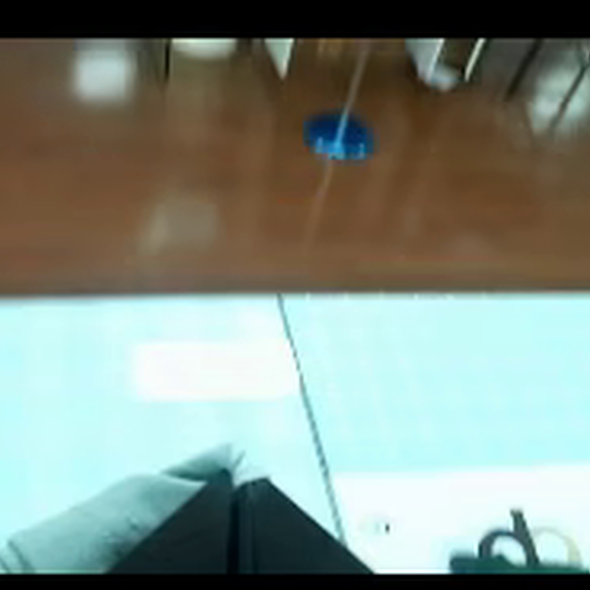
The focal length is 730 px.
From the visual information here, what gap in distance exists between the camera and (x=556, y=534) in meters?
0.756

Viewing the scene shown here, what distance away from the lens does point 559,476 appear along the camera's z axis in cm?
80.9

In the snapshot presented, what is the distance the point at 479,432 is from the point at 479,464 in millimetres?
43

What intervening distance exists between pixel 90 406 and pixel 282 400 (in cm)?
20.8

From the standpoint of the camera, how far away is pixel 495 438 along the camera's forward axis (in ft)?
2.718

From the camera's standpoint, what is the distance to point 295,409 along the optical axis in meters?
0.802

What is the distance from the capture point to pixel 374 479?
0.754 m

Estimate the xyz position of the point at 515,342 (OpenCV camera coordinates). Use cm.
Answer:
(27.4, 6.1, 94.3)

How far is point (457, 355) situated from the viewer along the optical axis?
0.906m

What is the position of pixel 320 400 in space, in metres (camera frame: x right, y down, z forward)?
(0.028, 0.117, 0.809)

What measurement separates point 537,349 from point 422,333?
14.9 centimetres

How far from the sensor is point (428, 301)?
37.82 inches

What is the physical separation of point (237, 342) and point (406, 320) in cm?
22.1

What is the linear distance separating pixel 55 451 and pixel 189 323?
0.223m

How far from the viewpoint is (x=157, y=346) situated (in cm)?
81.9

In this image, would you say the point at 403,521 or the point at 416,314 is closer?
the point at 403,521

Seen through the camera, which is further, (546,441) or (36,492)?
(546,441)

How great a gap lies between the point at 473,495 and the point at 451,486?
0.024 m

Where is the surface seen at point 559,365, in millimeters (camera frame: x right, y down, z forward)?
(325, 88, 932)

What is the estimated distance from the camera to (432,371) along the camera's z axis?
87.6 cm
